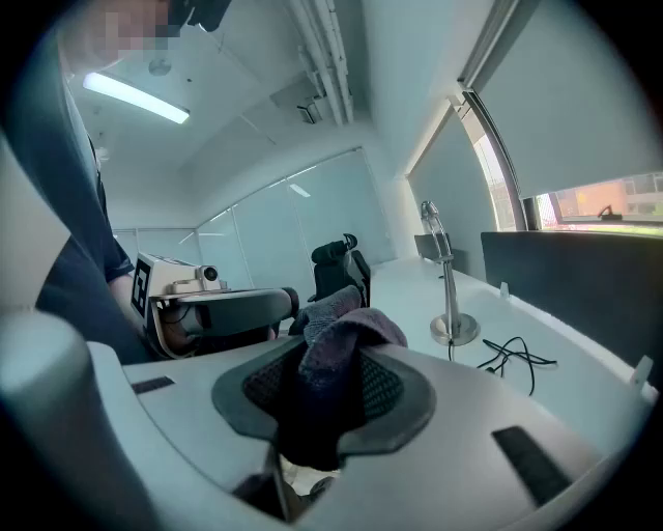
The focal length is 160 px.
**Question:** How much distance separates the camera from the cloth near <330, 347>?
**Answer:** 0.09 m

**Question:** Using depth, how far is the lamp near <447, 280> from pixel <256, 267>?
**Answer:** 2.75 m

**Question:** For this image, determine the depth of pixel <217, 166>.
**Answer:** 2.48 m

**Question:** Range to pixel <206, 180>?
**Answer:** 2.60 m

